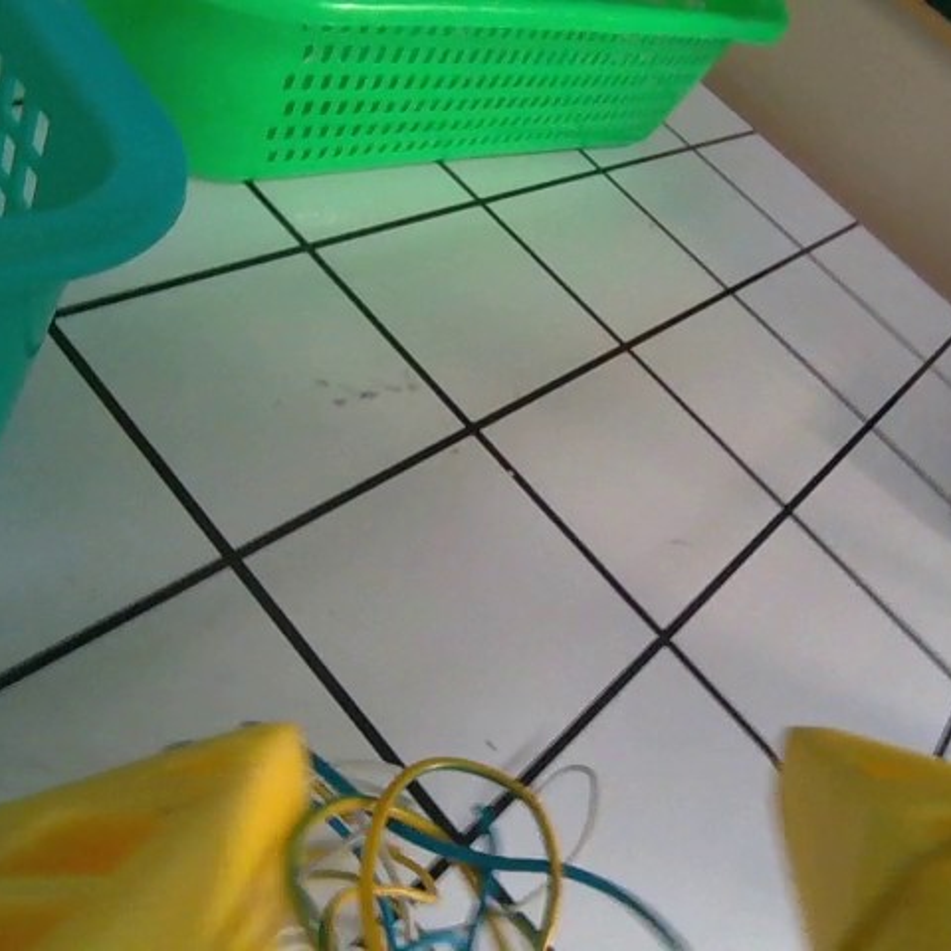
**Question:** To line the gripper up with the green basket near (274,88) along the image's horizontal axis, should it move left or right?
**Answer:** Left.

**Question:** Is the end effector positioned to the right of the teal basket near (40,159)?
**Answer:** Yes.

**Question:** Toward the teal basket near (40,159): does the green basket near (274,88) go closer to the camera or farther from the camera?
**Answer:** Closer.

